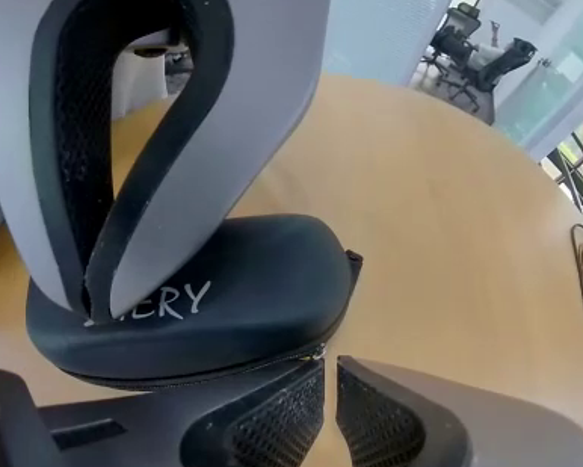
the spot at pixel (417, 133) z-depth: 234 mm.
the spot at pixel (527, 296) camera depth: 140 mm.
Euclidean the spot at pixel (178, 333)–the spot at pixel (248, 284): 29 mm.
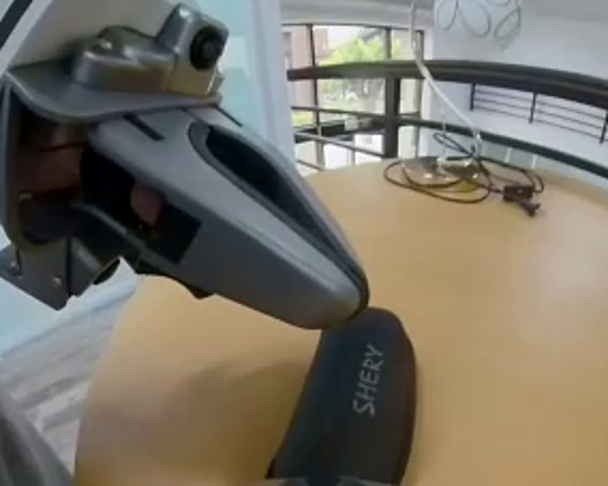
the case at (358, 395) z-depth: 158 mm.
the spot at pixel (574, 311) camera depth: 264 mm.
Euclidean the spot at pixel (504, 332)–the case at (358, 395): 178 mm.
